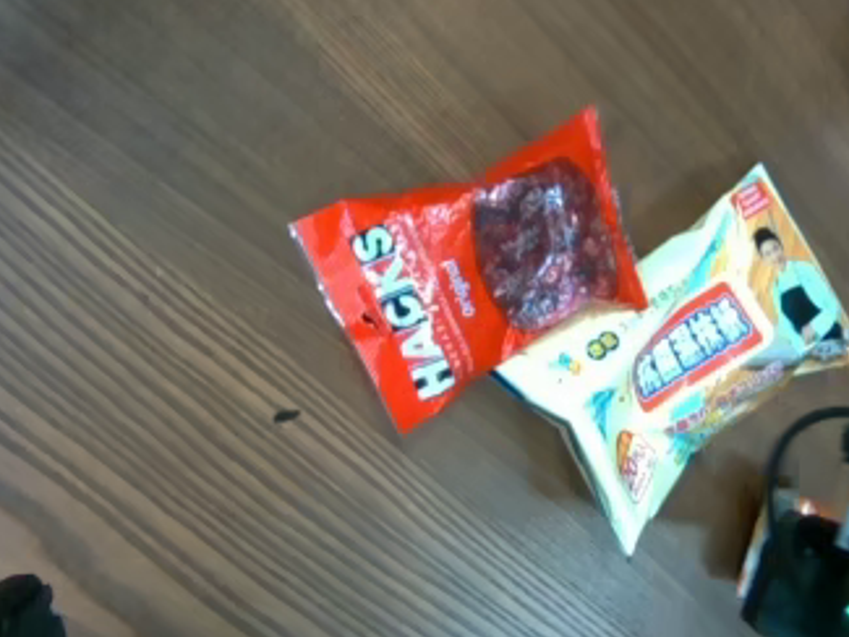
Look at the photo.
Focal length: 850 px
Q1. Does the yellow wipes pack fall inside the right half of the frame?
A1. yes

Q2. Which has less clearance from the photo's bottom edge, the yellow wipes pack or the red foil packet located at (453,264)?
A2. the yellow wipes pack

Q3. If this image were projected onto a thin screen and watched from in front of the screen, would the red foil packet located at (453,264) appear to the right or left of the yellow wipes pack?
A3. left

